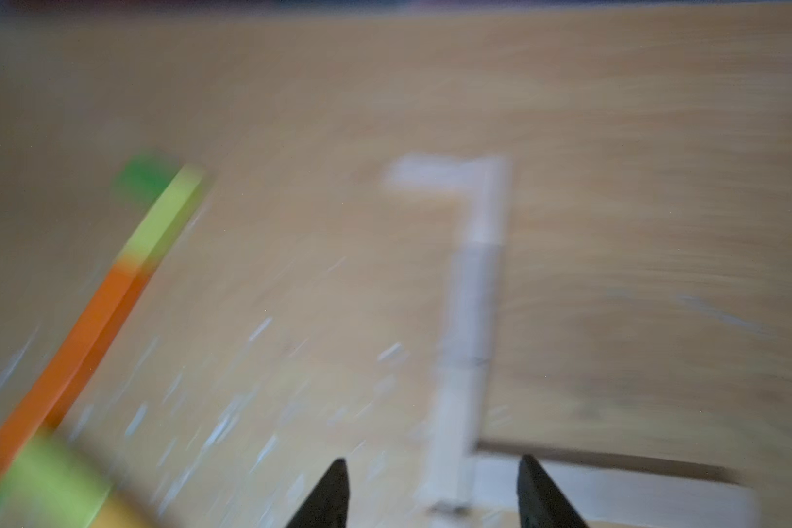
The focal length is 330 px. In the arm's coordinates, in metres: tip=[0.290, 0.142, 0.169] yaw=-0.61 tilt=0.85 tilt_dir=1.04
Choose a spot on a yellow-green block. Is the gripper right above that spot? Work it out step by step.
Yellow-green block: at (153, 237)
Where the gripper would land: (444, 449)
Gap right in the picture: about -0.283 m
Gap up in the picture: about 0.174 m
Picture right, in the arm's axes = (cos(yaw), sin(yaw)) = (cos(-0.61), sin(-0.61)) = (0.820, -0.573)
Picture up, in the arm's axes = (-sin(yaw), cos(yaw)) = (0.573, 0.820)
Move = gap right * picture right + gap up * picture up = -0.283 * (0.820, -0.573) + 0.174 * (0.573, 0.820) = (-0.132, 0.305) m
New position = tip + move = (0.290, 0.142) + (-0.132, 0.305) = (0.158, 0.447) m
Length of the move = sqrt((-0.132)^2 + 0.305^2) = 0.332 m
Lined up (within 0.02 m)? 0.332 >= 0.02, so no
